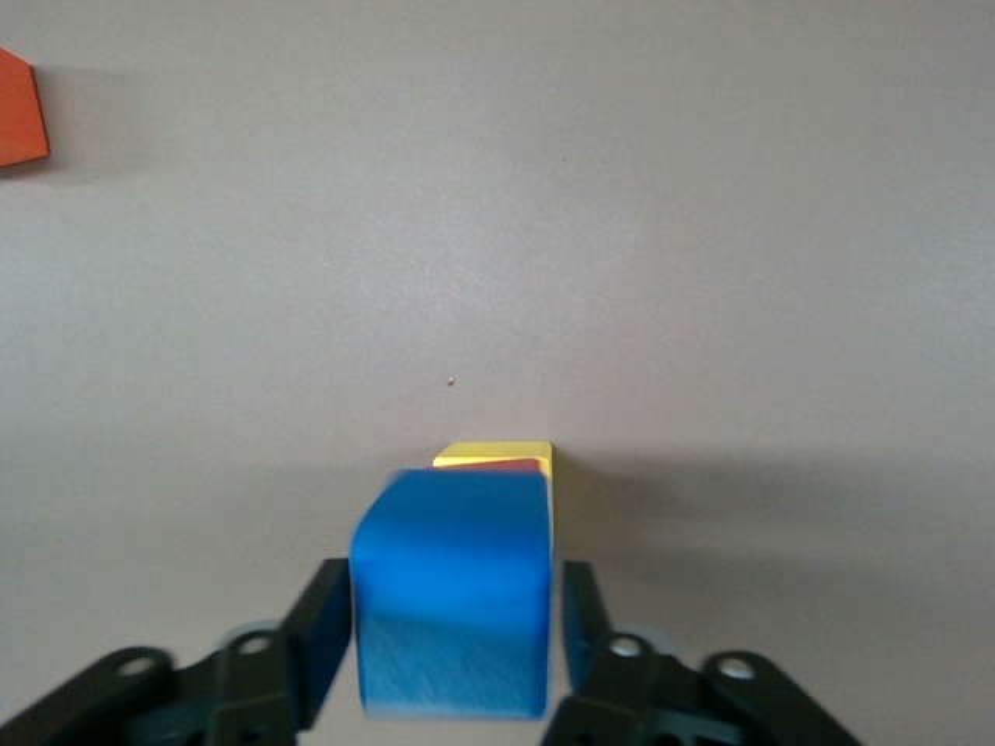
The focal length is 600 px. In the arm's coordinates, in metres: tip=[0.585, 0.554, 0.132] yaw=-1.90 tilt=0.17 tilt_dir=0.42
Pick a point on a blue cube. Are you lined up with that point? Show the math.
Blue cube: at (454, 591)
Where the gripper would land: (461, 594)
Offset right in the picture ≈ 0.002 m
Offset up in the picture ≈ 0.008 m
Picture right, in the arm's axes = (cos(yaw), sin(yaw)) = (cos(-1.90), sin(-1.90)) = (-0.323, -0.946)
Picture up, in the arm's axes = (-sin(yaw), cos(yaw)) = (0.946, -0.323)
Move = offset right × picture right + offset up × picture up = 0.002 × (-0.323, -0.946) + 0.008 × (0.946, -0.323) = (0.007, -0.004) m
Target = tip + move = (0.585, 0.554) + (0.007, -0.004) = (0.592, 0.550) m
Distance to move = √(0.007² + (-0.004)²) = 0.008 m
Lined up (within 0.02 m)? 0.008 < 0.02, so yes
